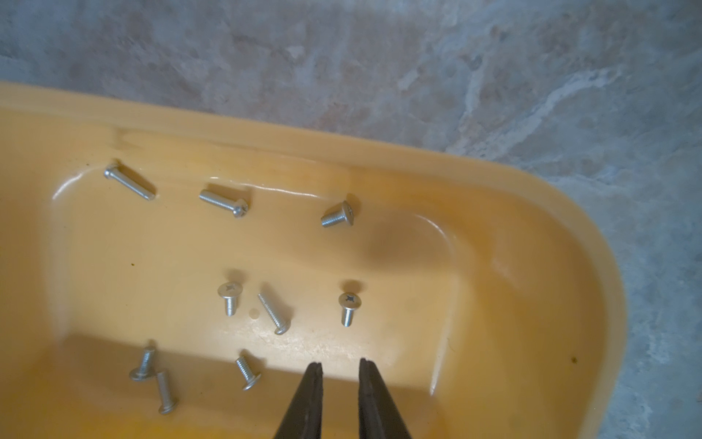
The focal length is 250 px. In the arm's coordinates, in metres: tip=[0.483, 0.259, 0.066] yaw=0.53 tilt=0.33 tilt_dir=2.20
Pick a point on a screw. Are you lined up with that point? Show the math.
Screw: at (332, 218)
Spot straight below the gripper: (344, 321)
Gap right in the picture ≈ -0.006 m
Gap up in the picture ≈ 0.052 m
Picture right, in the arm's axes = (cos(yaw), sin(yaw)) = (cos(0.53), sin(0.53)) = (0.863, 0.506)
Picture up, in the arm's axes = (-sin(yaw), cos(yaw)) = (-0.506, 0.863)
Move = gap right · picture right + gap up · picture up = -0.006 · (0.863, 0.506) + 0.052 · (-0.506, 0.863) = (-0.031, 0.042) m
Goal = tip + move = (0.483, 0.259) + (-0.031, 0.042) = (0.452, 0.301) m
Distance to move = √((-0.031)² + 0.042²) = 0.052 m
Lined up (within 0.02 m)? 0.052 ≥ 0.02, so no
